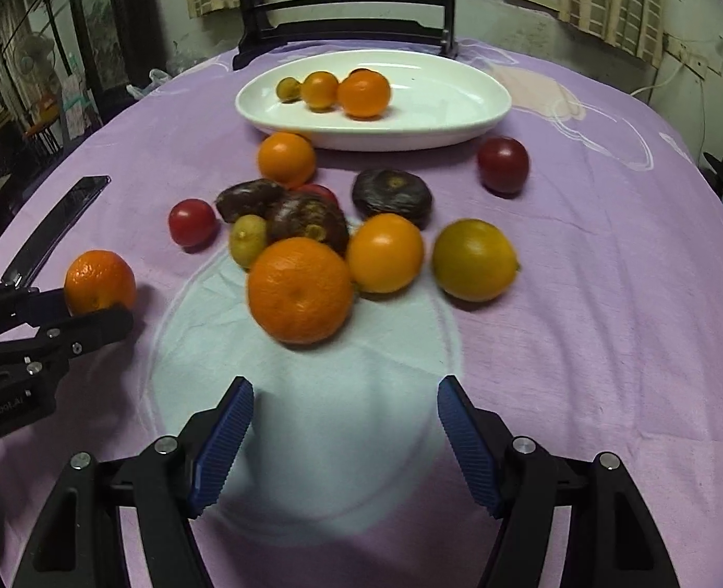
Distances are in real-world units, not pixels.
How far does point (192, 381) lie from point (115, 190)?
0.761 feet

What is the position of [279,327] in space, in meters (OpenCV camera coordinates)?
(-0.031, 0.013, 0.121)

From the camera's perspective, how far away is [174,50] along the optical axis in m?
1.024

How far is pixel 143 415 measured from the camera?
120mm

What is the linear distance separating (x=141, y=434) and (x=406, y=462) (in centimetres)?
12.1

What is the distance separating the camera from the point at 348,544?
93mm

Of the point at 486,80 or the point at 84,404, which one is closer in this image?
the point at 84,404

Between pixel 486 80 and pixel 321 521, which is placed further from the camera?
pixel 486 80

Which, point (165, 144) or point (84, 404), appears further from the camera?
point (165, 144)

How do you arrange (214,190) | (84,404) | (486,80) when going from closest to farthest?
(84,404), (214,190), (486,80)

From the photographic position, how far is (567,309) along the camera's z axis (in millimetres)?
146

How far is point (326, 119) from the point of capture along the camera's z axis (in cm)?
25.1

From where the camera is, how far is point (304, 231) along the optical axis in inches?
5.75

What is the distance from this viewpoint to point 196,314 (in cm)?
15.3

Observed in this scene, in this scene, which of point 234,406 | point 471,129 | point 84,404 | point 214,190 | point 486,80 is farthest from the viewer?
point 486,80

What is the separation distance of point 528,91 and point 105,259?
1.487 feet

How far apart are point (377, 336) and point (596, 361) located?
0.374 feet

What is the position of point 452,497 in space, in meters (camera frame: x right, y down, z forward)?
(0.036, 0.078, 0.103)

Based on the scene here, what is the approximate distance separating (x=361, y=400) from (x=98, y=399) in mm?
143

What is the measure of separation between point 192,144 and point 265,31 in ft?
1.219

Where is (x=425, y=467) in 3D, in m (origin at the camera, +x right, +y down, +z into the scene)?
(0.026, 0.067, 0.111)

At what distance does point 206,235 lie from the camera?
17.5 centimetres

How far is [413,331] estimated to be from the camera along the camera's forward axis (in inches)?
5.70
